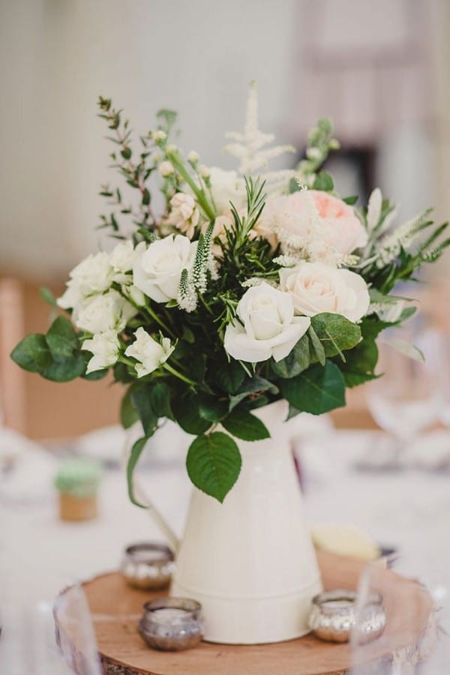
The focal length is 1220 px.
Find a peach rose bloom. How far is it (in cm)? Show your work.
Position in the image: (304, 224)
Endpoints: (263, 210), (365, 231)
Size in the image = √((365 - 263)² + (231 - 210)²) = 104 px
Actual size ≈ 9.1 cm
Distance = focal length · actual size / size in the image = 1220 · 9.1 / 104 = 106.8 cm
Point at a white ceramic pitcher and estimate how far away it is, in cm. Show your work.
Position in the image: (252, 547)
Endpoints: (241, 641), (270, 405)
Size in the image = √((270 - 241)² + (641 - 405)²) = 238 px
Actual size ≈ 21.6 cm
Distance = focal length · actual size / size in the image = 1220 · 21.6 / 238 = 110.7 cm
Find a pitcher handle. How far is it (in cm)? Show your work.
Position in the image: (148, 500)
Endpoints: (124, 443), (176, 553)
Size in the image = √((176 - 124)² + (553 - 443)²) = 122 px
Actual size ≈ 11.7 cm
Distance = focal length · actual size / size in the image = 1220 · 11.7 / 122 = 117.0 cm
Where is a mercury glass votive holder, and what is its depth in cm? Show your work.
Position in the image: (344, 616)
Endpoints: (310, 615), (385, 617)
Size in the image = √((385 - 310)² + (617 - 615)²) = 75 px
Actual size ≈ 6.7 cm
Distance = focal length · actual size / size in the image = 1220 · 6.7 / 75 = 109.0 cm
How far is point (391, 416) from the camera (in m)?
1.63
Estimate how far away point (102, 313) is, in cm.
105.4
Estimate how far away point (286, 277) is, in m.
1.03
